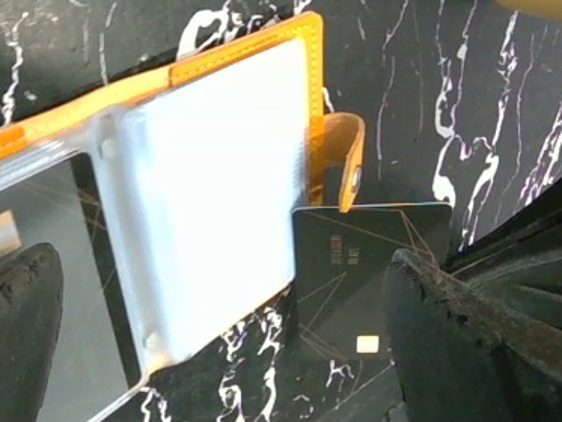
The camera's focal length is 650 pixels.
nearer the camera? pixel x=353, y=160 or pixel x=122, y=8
pixel x=122, y=8
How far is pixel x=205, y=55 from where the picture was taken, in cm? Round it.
18 cm
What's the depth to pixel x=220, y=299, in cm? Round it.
22 cm
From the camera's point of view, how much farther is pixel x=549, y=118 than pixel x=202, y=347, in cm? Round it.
15 cm
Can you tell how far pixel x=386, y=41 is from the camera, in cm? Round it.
25 cm
